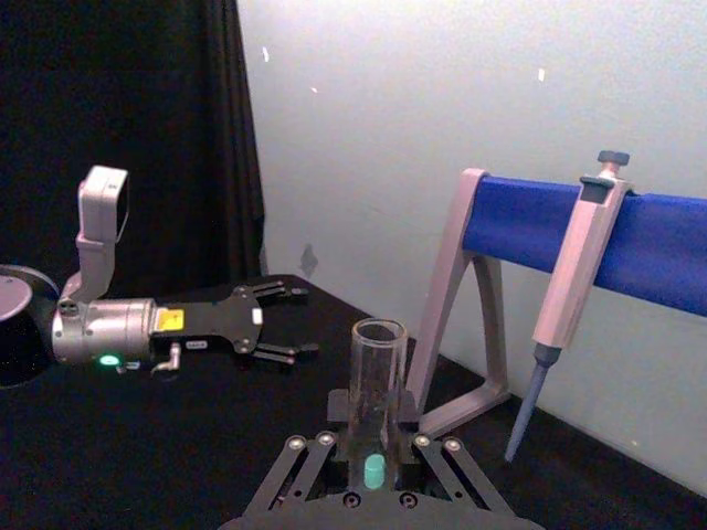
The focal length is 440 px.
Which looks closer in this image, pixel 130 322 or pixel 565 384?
pixel 130 322

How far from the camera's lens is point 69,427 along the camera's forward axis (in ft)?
1.49

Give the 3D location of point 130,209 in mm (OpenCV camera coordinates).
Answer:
(-454, -116, 894)

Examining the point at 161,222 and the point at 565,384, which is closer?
the point at 565,384

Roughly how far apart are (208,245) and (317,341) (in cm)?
49.3

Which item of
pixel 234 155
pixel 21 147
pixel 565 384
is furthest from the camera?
pixel 234 155

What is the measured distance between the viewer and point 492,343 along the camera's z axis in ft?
1.59

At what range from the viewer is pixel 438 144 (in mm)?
559

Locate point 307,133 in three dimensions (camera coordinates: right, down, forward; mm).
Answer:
(-80, -245, 804)

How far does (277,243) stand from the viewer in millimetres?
988

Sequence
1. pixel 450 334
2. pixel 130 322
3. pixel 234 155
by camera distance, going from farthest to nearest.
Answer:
pixel 234 155
pixel 450 334
pixel 130 322

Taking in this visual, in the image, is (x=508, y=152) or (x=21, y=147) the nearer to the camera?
(x=508, y=152)

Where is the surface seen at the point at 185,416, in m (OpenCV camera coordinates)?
(-0.183, 0.167, 0.476)

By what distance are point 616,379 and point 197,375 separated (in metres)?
0.48

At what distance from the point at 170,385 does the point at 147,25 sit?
71.5cm

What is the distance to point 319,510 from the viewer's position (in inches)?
3.85

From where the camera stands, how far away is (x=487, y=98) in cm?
48.8

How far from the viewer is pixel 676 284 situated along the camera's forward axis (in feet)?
0.87

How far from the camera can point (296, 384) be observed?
0.54m

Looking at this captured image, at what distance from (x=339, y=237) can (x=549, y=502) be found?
1.713 ft

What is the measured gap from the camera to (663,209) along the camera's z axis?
0.898 ft

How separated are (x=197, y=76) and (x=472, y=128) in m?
0.67

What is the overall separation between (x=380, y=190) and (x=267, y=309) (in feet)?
0.96
